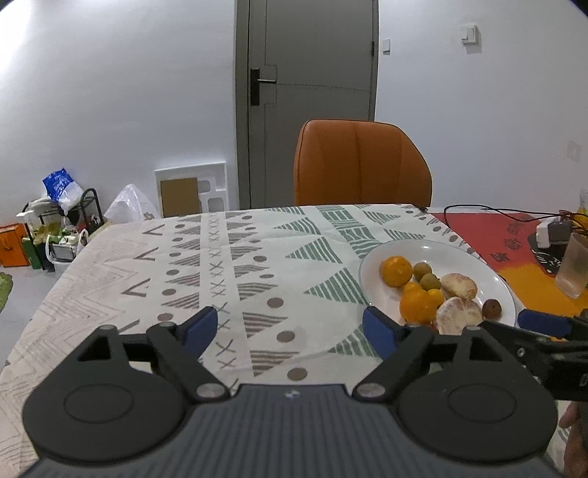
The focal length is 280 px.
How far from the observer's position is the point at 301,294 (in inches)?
12.46

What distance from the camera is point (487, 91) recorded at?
70.8 centimetres

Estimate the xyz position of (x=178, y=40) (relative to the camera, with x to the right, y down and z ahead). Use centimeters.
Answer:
(-65.6, -118.5, 115.3)

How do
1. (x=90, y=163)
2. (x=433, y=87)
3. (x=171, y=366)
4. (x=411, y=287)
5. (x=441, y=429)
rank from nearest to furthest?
(x=441, y=429) → (x=171, y=366) → (x=411, y=287) → (x=433, y=87) → (x=90, y=163)

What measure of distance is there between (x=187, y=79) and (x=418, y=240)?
155.0 centimetres

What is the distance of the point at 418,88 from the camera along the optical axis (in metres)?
1.127

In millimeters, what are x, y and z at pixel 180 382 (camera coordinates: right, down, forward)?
(-30, 36, 62)

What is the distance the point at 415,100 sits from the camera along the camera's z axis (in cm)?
117.4

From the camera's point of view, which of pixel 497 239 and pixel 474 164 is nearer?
pixel 497 239

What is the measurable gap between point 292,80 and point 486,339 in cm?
168.5

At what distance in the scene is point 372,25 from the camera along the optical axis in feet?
4.207

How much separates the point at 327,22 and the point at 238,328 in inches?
69.74

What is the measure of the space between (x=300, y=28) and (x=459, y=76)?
3.193ft

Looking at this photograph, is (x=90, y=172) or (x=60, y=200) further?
(x=90, y=172)

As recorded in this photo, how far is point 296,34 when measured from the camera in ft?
4.163

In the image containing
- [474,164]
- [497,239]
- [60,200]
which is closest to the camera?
[497,239]

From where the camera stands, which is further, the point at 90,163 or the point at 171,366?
the point at 90,163

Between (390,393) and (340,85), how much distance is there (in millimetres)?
1780

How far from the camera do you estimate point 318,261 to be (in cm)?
37.8

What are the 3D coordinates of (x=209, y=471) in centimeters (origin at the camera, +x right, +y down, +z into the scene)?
(-1.4, 4.0, 3.4)

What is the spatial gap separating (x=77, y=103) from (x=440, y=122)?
2.078 metres

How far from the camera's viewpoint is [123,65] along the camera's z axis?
1.133m

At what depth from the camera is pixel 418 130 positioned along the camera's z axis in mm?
1211
